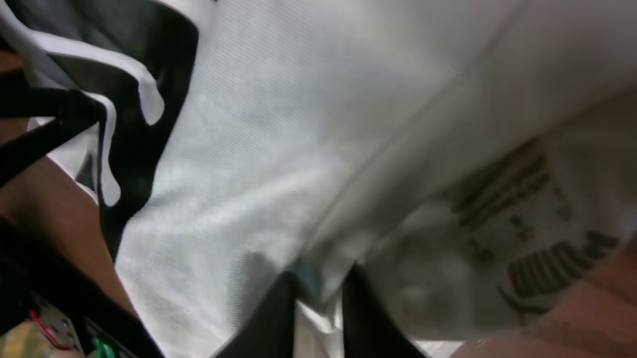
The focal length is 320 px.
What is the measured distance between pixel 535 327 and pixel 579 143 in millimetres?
62

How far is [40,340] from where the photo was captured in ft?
0.996

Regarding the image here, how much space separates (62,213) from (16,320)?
138 mm

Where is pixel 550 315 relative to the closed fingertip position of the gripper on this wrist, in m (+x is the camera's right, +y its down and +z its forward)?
(0.074, 0.009, 0.006)

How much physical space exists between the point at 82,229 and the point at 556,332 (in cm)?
30.5

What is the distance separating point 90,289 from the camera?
0.297 metres

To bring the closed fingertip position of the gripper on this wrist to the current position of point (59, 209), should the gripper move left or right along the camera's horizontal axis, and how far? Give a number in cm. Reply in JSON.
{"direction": "left", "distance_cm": 21.0}

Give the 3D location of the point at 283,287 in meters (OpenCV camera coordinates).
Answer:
(-0.008, 0.028, 0.080)

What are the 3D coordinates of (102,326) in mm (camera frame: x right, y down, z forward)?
(-186, 130, 279)

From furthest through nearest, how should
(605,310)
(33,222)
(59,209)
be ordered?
(33,222), (59,209), (605,310)

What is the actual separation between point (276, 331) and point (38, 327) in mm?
377

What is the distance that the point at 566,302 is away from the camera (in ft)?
0.317

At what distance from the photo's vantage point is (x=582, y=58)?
0.077 metres

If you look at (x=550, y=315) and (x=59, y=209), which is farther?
(x=59, y=209)

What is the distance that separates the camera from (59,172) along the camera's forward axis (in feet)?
0.768

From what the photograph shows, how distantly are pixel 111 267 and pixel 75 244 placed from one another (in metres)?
0.051

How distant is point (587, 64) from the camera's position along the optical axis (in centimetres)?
7.7

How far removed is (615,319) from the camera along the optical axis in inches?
3.62

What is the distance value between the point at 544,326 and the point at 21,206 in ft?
1.343

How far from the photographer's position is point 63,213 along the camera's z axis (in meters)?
0.261

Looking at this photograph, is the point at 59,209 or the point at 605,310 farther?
the point at 59,209

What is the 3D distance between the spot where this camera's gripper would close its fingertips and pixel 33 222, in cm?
34.3

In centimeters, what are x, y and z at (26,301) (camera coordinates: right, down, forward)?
(-27.4, 11.8, 30.3)

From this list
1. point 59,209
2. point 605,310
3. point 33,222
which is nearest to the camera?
point 605,310

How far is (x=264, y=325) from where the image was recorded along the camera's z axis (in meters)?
0.063
